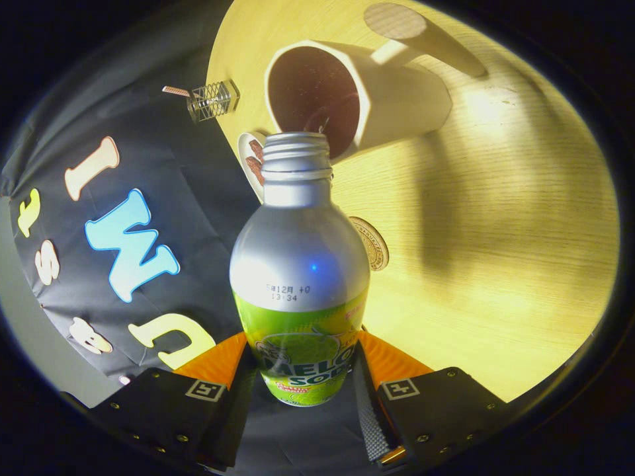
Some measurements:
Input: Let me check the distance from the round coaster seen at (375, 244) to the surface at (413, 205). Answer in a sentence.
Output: It comes to 0.104 m.
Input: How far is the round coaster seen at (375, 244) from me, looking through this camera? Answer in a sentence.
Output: I'd say 0.302 m.
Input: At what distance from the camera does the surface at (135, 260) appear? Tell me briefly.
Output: Depth: 0.529 m.
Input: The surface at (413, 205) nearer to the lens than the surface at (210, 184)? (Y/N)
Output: Y.
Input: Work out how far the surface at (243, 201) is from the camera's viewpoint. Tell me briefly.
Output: Around 0.672 m.
